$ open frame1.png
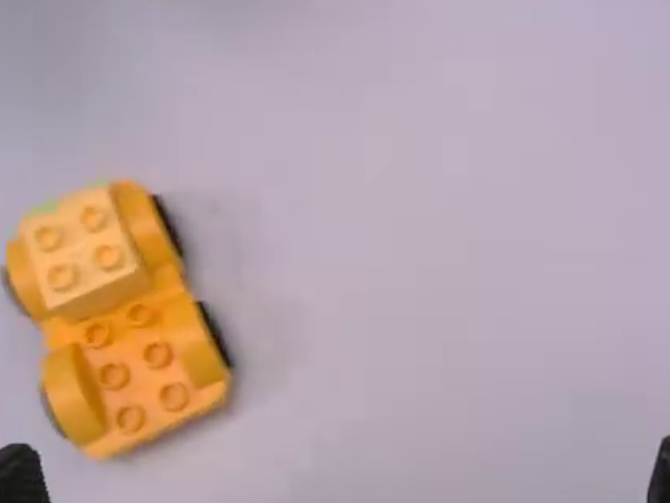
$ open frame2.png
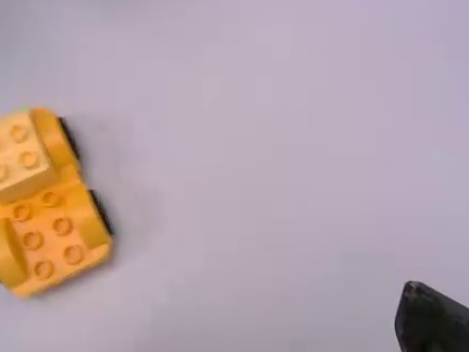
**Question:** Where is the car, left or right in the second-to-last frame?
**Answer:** left

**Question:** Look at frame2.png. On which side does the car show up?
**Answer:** left

